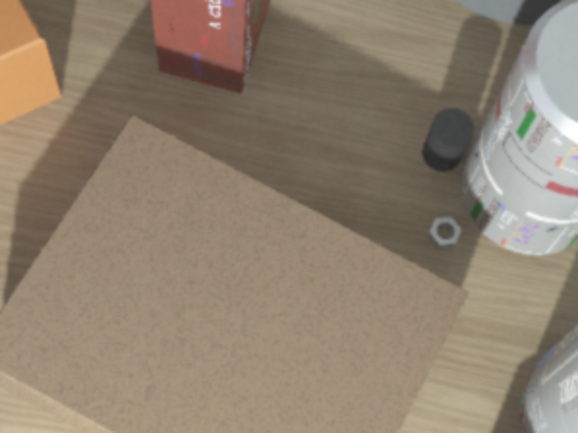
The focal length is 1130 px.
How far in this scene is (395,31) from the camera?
55.8cm

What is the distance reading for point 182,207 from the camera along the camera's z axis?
47.0cm

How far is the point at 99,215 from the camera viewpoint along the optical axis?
467 mm

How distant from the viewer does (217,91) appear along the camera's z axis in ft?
1.772

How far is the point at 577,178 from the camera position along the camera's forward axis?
1.423ft

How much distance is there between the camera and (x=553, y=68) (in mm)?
415

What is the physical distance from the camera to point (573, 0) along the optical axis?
42.8 cm

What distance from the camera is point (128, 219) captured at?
0.467 meters

